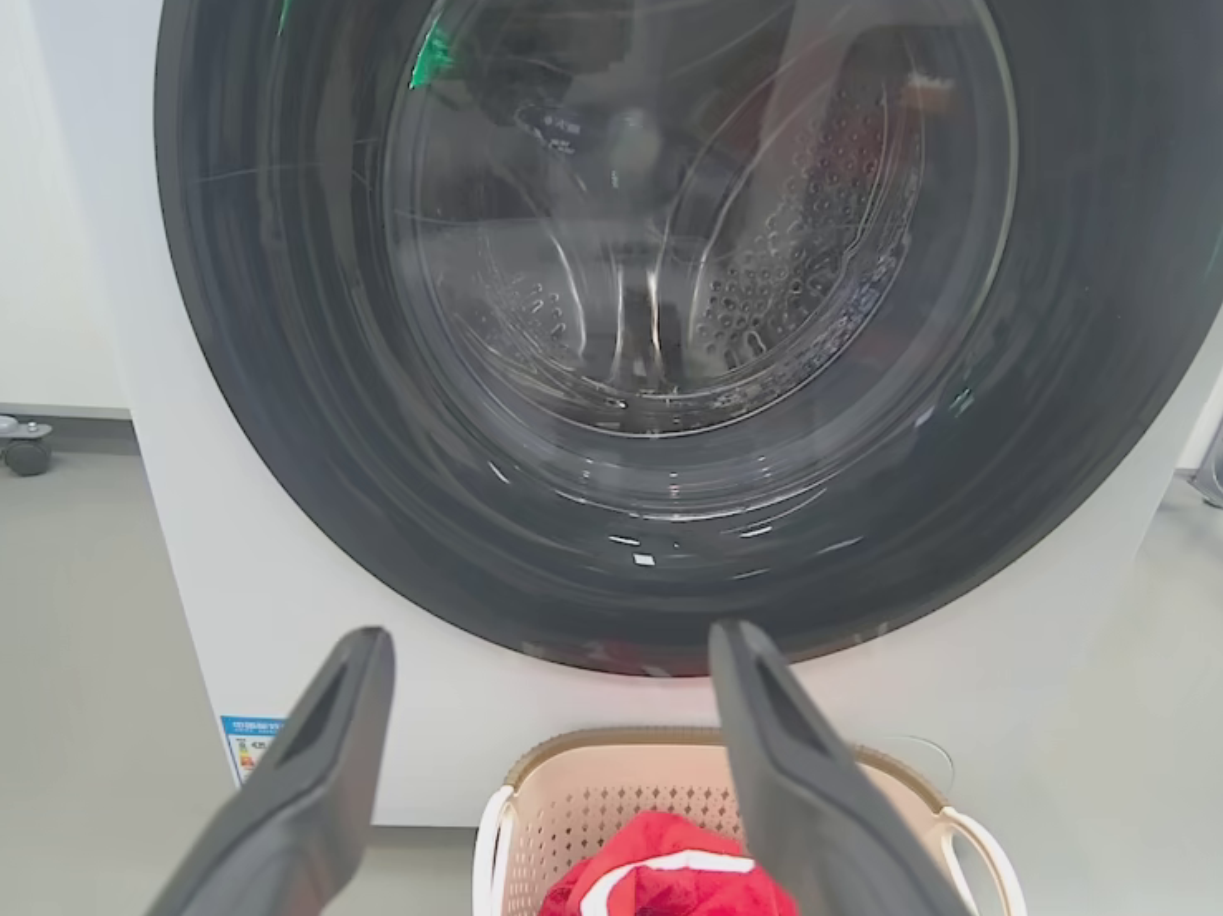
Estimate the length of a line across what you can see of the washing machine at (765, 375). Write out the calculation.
Physical span ≈ 55.6 cm
Edges: (125, 375), (1212, 375)
Apparent span = 1212 − 125 = 1087 px
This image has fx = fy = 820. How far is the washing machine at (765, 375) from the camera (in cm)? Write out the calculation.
Depth = focal length × physical span ÷ apparent span = 820 × 55.6 ÷ 1087 = 41.9 cm
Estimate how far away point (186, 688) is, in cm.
74.1
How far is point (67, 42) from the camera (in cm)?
34.0
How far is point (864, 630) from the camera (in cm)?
42.9
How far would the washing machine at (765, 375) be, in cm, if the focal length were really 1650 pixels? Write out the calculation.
Depth = focal length × physical span ÷ apparent span = 1650 × 55.6 ÷ 1087 = 84.4 cm
